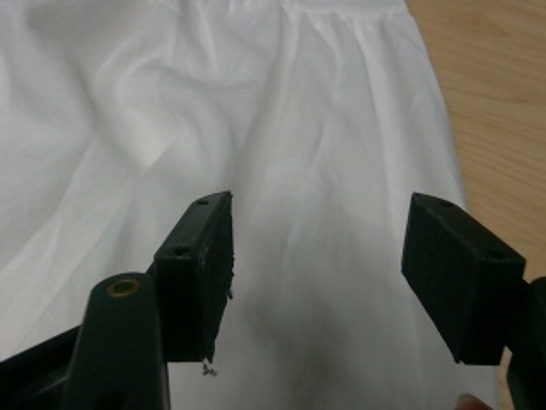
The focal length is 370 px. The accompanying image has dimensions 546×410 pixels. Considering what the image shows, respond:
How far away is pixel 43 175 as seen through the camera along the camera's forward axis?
167 mm

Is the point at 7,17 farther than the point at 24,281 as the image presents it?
Yes

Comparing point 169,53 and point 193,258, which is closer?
point 193,258

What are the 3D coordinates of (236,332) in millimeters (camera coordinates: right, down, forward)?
(-14, 48, 141)

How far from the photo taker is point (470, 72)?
8.80 inches

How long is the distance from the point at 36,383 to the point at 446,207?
3.52 inches

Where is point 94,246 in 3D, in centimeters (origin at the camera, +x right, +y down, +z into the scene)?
(-7.5, 1.8, 15.7)

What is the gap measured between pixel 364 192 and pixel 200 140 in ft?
0.268

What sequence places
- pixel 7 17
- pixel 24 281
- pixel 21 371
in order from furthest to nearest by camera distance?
pixel 7 17
pixel 24 281
pixel 21 371

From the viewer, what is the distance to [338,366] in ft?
0.448

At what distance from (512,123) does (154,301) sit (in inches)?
8.55

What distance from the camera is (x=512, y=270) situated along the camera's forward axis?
66mm

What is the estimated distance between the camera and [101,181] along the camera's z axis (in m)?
0.170

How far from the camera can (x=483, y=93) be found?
8.45 inches

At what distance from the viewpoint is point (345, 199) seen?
16.8 centimetres

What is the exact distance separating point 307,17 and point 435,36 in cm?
8.5

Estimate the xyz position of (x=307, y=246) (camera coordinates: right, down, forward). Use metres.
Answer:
(0.015, 0.017, 0.155)

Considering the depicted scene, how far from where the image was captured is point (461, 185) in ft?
0.571

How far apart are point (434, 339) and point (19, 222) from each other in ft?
0.568

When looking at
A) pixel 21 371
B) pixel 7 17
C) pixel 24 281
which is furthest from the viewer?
pixel 7 17

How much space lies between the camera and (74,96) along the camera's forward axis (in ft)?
0.622

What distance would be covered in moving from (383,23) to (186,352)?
240 mm

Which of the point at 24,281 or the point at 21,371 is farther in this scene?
the point at 24,281
